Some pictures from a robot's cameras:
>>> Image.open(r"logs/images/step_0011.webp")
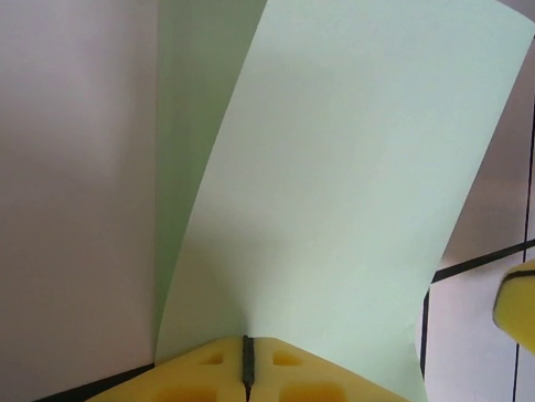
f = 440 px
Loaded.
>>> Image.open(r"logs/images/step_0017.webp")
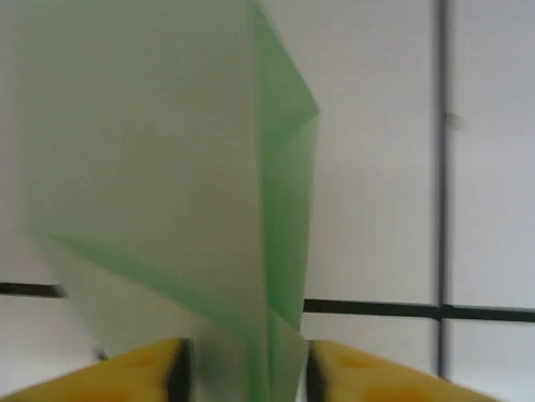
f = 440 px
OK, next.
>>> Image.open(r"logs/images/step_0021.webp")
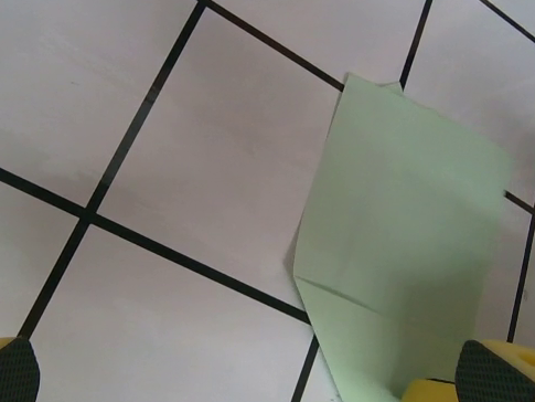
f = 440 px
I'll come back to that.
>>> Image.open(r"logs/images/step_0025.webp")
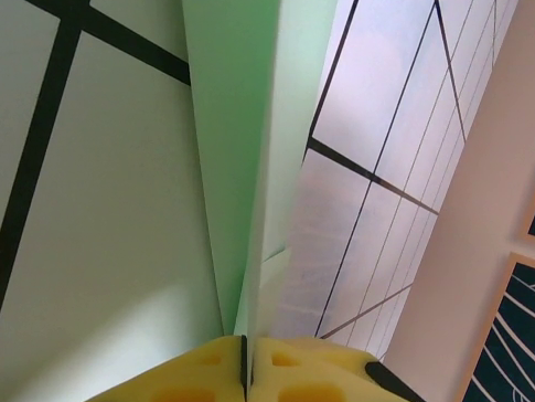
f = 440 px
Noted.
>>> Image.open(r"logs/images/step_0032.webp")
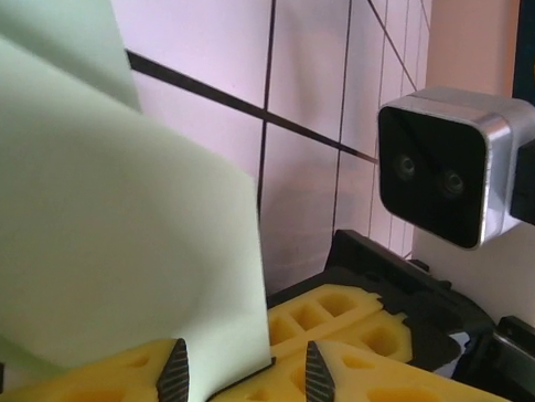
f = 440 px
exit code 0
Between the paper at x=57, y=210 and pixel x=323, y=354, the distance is 0.06 m.
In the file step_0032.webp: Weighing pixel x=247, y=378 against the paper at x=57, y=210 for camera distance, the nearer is the paper at x=57, y=210.
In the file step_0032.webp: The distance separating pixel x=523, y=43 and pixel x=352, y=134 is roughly 0.50 m.
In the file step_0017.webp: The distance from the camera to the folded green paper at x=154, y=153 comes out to 0.13 m.
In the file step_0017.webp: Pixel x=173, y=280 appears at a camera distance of 0.13 m.
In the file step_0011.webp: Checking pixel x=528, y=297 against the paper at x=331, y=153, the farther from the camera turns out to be pixel x=528, y=297.
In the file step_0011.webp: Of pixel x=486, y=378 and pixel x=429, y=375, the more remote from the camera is pixel x=486, y=378.
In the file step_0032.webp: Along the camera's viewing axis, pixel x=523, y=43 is 0.63 m out.
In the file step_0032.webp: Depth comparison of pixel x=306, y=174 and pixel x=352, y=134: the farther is pixel x=352, y=134.
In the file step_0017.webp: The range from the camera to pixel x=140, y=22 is 0.13 m.
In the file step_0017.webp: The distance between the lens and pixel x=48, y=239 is 0.13 m.
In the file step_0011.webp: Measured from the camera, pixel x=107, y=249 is 0.07 m away.
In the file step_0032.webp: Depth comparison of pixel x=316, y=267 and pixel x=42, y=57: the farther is pixel x=316, y=267.
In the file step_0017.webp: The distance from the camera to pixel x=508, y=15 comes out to 0.14 m.
